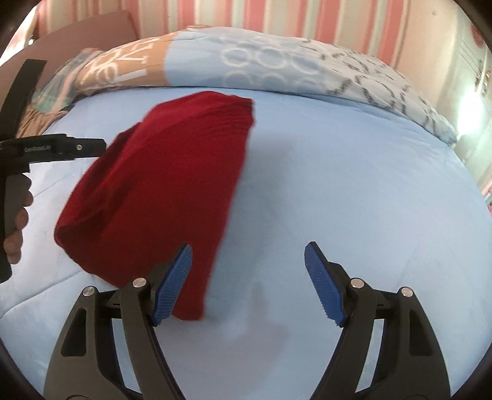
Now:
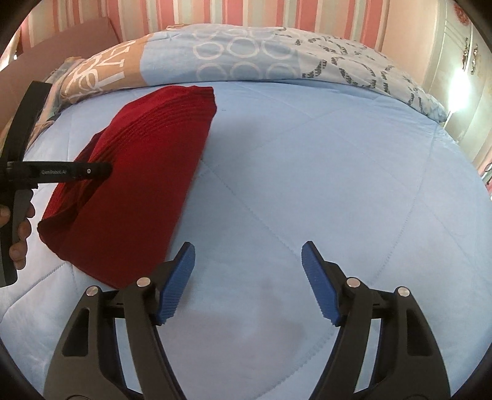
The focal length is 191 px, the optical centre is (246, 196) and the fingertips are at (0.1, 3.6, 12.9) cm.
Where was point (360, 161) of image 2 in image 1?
[381, 183]
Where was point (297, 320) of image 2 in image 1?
[313, 330]
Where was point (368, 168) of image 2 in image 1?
[387, 190]
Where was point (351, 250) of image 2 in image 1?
[372, 268]
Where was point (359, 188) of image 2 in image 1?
[379, 209]
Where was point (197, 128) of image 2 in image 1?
[238, 140]
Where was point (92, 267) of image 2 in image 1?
[113, 275]
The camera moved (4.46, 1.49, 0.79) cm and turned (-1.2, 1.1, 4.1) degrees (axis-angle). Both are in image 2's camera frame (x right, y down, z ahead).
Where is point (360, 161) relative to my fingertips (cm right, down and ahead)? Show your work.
In image 1: (381, 183)
Lens distortion: too large to triangulate
Depth ≈ 27.8 cm
Right of the camera ≈ 19.5 cm
Down from the camera ≈ -5.9 cm
From the fingertips = (right, down, depth) − fingertips = (19.5, -5.9, 27.8) − (0.1, 3.6, 12.9) = (19.4, -9.5, 14.9) cm
Would the fingertips close on that exact spot? no
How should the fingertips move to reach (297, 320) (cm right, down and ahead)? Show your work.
In image 1: (313, 330)
Lens distortion: too large to triangulate
Depth ≈ 14.6 cm
Right of the camera ≈ 4.8 cm
Down from the camera ≈ 11.6 cm
From the fingertips = (right, down, depth) − fingertips = (4.8, 11.6, 14.6) − (0.1, 3.6, 12.9) = (4.7, 8.0, 1.7) cm
Would the fingertips close on that exact spot? no
